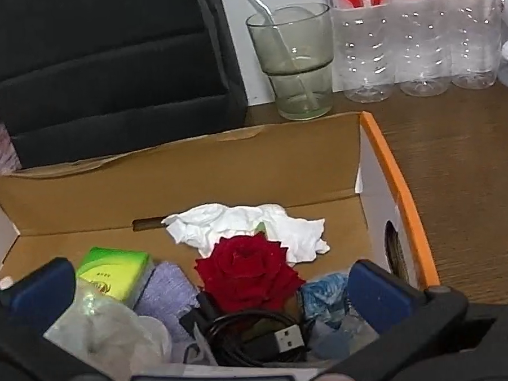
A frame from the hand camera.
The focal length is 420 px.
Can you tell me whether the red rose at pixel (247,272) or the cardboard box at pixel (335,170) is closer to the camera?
It looks like the red rose is nearer.
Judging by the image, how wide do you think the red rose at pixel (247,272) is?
Something like 0.048 m.
